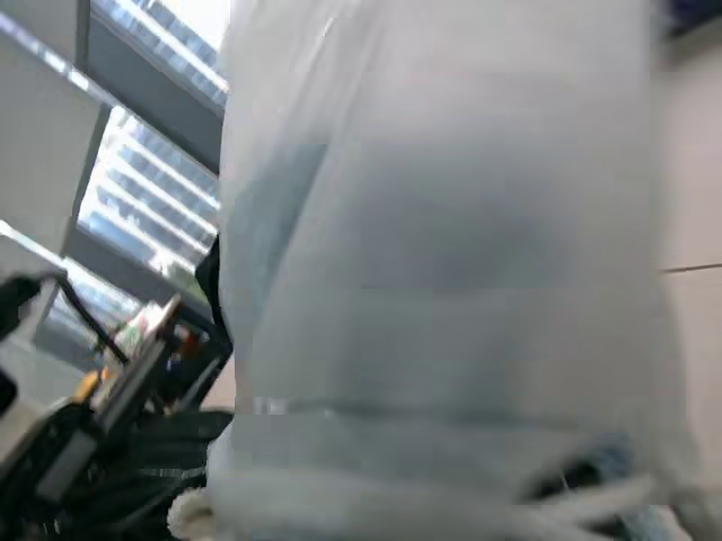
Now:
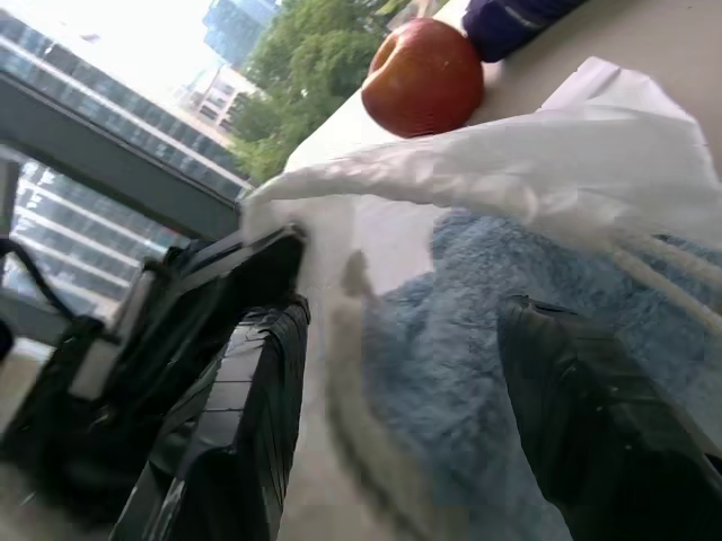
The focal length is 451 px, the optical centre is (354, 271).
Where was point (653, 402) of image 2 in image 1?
on the gripper
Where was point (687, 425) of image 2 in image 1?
on the gripper
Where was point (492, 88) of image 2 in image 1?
hidden
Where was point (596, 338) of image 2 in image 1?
on the gripper
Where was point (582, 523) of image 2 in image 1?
on the gripper
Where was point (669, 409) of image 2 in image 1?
on the gripper
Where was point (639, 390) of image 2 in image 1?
on the gripper
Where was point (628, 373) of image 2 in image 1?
on the gripper
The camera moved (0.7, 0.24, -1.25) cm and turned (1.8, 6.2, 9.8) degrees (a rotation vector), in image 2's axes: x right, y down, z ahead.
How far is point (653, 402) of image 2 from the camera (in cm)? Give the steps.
Same point in image 1: it moves with the camera, so can't triangulate
Depth by eye ≈ 6.0 cm
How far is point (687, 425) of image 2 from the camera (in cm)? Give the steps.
Same point in image 1: it moves with the camera, so can't triangulate
Depth by eye ≈ 5.9 cm
